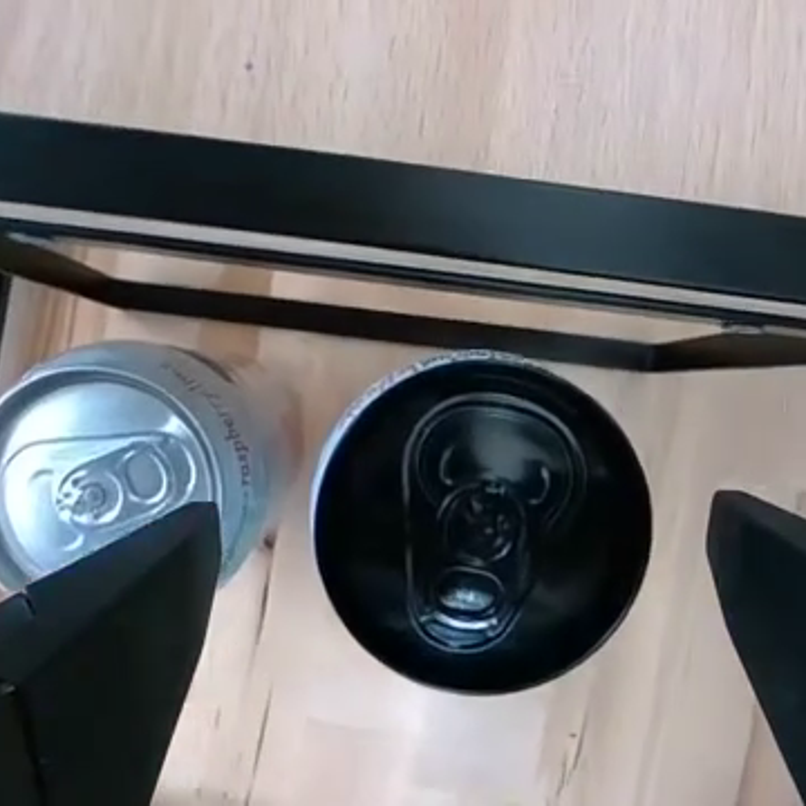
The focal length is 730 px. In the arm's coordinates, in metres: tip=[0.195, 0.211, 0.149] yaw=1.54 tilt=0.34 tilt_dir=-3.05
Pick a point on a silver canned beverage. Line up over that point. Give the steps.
Silver canned beverage: at (135, 428)
Spot straight below the gripper: (450, 529)
Error right in the picture ≈ -0.061 m
Error up in the picture ≈ 0.015 m
Picture right, in the arm's axes = (cos(yaw), sin(yaw)) = (cos(1.54), sin(1.54)) = (0.031, 1.000)
Picture up, in the arm's axes = (-sin(yaw), cos(yaw)) = (-1.000, 0.031)
Move = error right * picture right + error up * picture up = -0.061 * (0.031, 1.000) + 0.015 * (-1.000, 0.031) = (-0.017, -0.061) m
New position = tip + move = (0.195, 0.211) + (-0.017, -0.061) = (0.178, 0.150) m
Distance to move = sqrt((-0.017)^2 + (-0.061)^2) = 0.063 m
Lined up to begin with (within 0.02 m)? 0.063 >= 0.02, so no
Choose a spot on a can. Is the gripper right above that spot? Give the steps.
Can: at (478, 482)
Spot straight below the gripper: (450, 529)
Error right in the picture ≈ 0.005 m
Error up in the picture ≈ 0.007 m
Picture right, in the arm's axes = (cos(yaw), sin(yaw)) = (cos(1.54), sin(1.54)) = (0.031, 1.000)
Picture up, in the arm's axes = (-sin(yaw), cos(yaw)) = (-1.000, 0.031)
Move = error right * picture right + error up * picture up = 0.005 * (0.031, 1.000) + 0.007 * (-1.000, 0.031) = (-0.007, 0.005) m
New position = tip + move = (0.195, 0.211) + (-0.007, 0.005) = (0.188, 0.216) m
Distance to move = sqrt((-0.007)^2 + 0.005^2) = 0.009 m
Lined up (within 0.02 m)? 0.009 < 0.02, so yes
